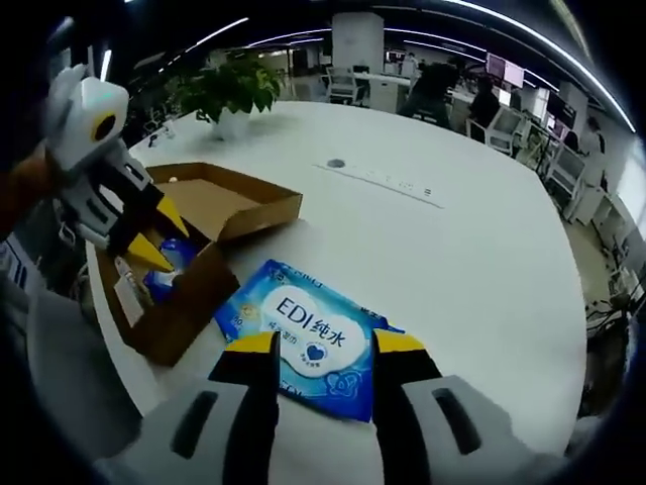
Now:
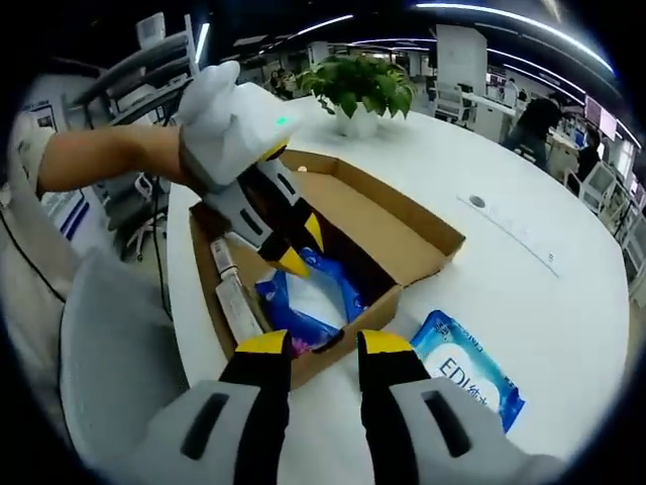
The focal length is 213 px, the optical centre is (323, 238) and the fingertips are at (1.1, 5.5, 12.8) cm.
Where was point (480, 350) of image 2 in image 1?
[320, 285]
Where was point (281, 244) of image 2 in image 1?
[128, 231]
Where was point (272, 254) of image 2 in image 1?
[120, 242]
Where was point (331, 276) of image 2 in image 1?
[183, 253]
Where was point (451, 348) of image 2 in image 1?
[287, 289]
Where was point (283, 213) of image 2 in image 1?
[135, 201]
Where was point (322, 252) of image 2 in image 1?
[187, 236]
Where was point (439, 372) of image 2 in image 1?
[277, 312]
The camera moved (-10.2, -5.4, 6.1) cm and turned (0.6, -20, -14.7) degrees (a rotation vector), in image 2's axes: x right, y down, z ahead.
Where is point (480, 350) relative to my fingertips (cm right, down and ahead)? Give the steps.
In image 1: (320, 285)
Lens distortion: too large to triangulate
Estimated depth ≈ 15.0 cm
Right of the camera ≈ 16.0 cm
Down from the camera ≈ 11.3 cm
Offset = (right, down, depth) − fingertips = (16.0, 11.3, 15.0) − (1.1, 5.5, 12.8) = (14.9, 5.8, 2.2) cm
Between the fingers? no
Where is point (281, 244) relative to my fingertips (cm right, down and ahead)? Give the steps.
In image 1: (128, 231)
Lens distortion: too large to triangulate
Estimated depth ≈ 19.3 cm
Right of the camera = (x − centre x) × depth / focal length = (281 − 323) × 19.3 / 213 = -3.8 cm
Down from the camera = (y − centre y) × depth / focal length = (244 − 238) × 19.3 / 213 = 0.5 cm
Offset = (right, down, depth) − fingertips = (-3.8, 0.5, 19.3) − (1.1, 5.5, 12.8) = (-4.9, -5.0, 6.5) cm
Between the fingers? no
